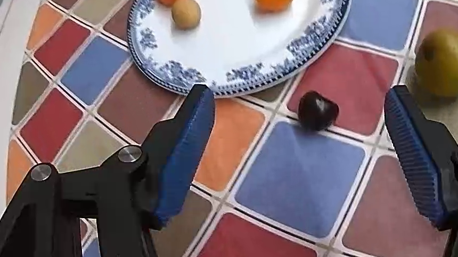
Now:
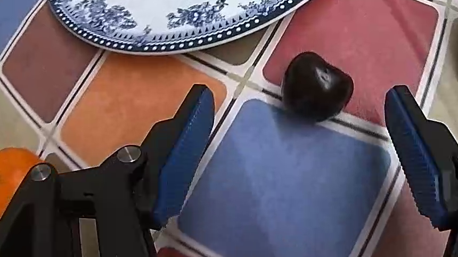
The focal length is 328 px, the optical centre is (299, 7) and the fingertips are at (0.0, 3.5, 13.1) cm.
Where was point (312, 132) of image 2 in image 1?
[315, 139]
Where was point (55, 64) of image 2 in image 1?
[148, 107]
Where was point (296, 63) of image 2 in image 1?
[305, 97]
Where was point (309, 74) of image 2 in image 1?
[311, 103]
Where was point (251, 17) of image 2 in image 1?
[278, 73]
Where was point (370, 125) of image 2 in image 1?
[352, 134]
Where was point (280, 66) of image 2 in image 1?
[296, 101]
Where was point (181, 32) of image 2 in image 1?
[235, 83]
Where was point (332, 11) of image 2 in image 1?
[329, 67]
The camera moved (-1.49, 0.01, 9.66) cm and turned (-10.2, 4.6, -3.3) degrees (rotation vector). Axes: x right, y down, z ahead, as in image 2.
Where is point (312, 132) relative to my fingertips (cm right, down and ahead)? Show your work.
Match in image 1: (315, 139)
Lens distortion: too large to triangulate
Estimated depth: about 12.7 cm
Right of the camera: about 0.5 cm
Down from the camera: about 5.1 cm
Offset = (right, down, depth) - fingertips = (0.5, 5.1, 12.7) - (0.0, 3.5, 13.1) = (0.5, 1.6, -0.4) cm
Would closing now pinch that exact spot? maybe
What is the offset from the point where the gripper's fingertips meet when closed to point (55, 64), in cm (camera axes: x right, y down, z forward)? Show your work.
Match in image 1: (148, 107)
Lens distortion: too large to triangulate
Estimated depth: about 14.2 cm
Right of the camera: about -13.4 cm
Down from the camera: about 3.1 cm
Offset = (right, down, depth) - fingertips = (-13.4, 3.1, 14.2) - (0.0, 3.5, 13.1) = (-13.4, -0.4, 1.1) cm
Would closing now pinch that exact spot? no
